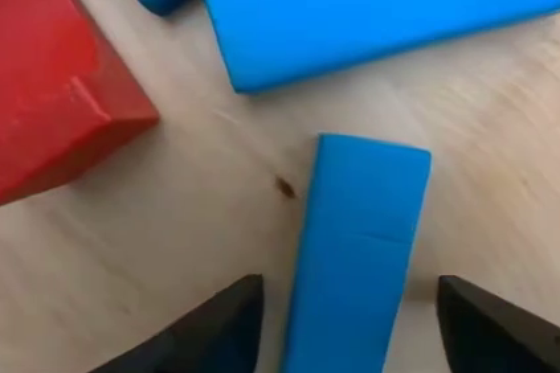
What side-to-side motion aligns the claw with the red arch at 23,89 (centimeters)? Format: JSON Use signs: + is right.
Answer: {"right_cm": -6.3}
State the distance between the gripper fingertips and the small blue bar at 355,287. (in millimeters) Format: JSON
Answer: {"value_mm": 14}
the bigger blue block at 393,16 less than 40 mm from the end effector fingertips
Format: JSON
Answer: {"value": false}
